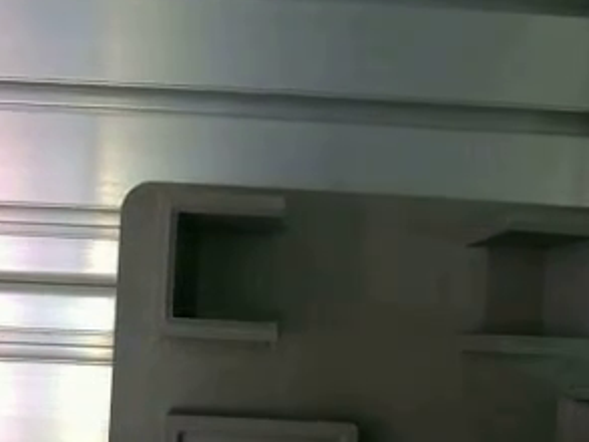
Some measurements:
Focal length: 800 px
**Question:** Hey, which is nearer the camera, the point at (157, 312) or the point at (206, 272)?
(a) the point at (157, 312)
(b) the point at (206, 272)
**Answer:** a

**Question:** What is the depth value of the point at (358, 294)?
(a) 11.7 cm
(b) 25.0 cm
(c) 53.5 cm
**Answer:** b

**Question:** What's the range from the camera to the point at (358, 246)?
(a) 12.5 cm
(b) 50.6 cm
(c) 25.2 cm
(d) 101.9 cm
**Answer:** c

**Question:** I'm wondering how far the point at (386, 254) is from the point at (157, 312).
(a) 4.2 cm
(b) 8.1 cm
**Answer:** b

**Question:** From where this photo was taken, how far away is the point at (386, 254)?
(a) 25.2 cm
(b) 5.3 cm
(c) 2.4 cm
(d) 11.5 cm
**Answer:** a

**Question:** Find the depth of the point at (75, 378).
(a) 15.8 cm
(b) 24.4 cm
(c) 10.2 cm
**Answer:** b

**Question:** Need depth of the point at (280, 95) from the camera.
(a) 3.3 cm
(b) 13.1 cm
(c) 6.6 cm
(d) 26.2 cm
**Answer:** d

